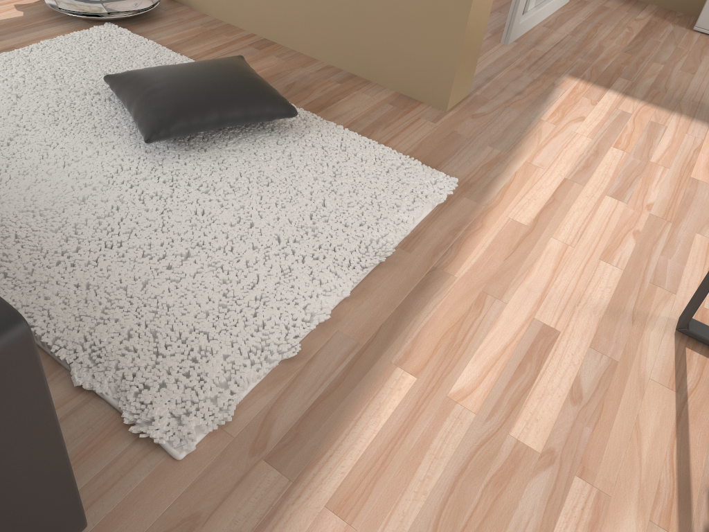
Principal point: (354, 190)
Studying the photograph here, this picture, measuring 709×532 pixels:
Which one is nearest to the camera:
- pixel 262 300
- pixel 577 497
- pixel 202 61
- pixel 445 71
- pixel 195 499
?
pixel 195 499

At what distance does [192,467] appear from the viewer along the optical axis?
52.5 inches

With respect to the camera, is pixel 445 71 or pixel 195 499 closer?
pixel 195 499

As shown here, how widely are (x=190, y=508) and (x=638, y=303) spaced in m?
1.44

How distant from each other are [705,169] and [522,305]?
1.39 metres

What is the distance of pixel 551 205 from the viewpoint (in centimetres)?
231

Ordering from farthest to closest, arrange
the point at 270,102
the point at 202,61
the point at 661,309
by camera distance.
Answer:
the point at 202,61 > the point at 270,102 > the point at 661,309

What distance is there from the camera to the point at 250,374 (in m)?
1.51

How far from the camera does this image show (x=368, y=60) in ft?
9.63

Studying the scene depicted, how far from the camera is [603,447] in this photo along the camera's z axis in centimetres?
150

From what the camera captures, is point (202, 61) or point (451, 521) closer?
point (451, 521)

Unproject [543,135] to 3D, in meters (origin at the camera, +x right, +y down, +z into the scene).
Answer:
(0.85, -0.25, 2.75)

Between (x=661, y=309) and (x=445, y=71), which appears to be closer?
(x=661, y=309)

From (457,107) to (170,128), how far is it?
1352mm

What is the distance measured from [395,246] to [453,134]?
0.85m

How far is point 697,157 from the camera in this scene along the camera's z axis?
275 cm

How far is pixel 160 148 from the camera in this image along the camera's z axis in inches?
89.0

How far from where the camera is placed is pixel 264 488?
1318 mm

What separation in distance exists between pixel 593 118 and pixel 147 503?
252cm

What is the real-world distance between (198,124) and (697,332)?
1.76m

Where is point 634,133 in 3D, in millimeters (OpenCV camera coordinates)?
(1319, -270, 2870)

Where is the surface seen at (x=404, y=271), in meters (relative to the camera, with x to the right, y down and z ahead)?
(0.16, 0.26, 1.92)

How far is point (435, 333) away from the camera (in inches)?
68.0
